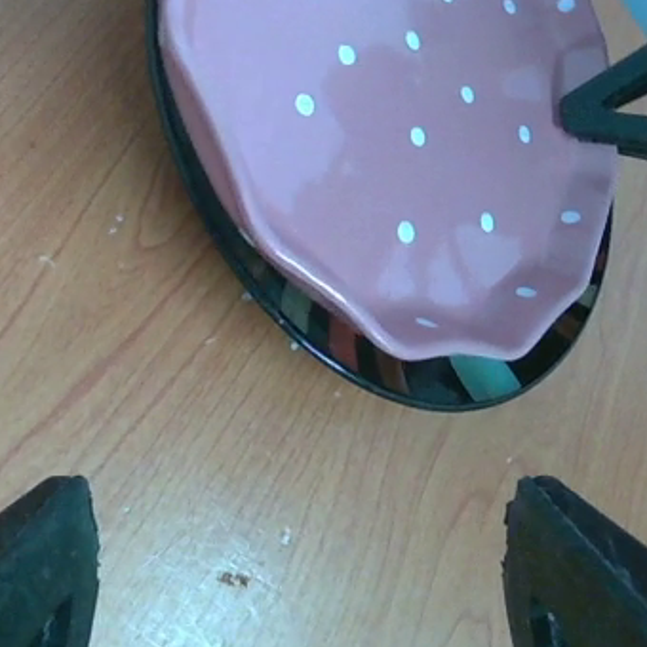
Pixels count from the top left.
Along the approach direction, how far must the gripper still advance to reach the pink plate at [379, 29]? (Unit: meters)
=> 0.18 m
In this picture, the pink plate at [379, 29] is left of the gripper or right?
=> right
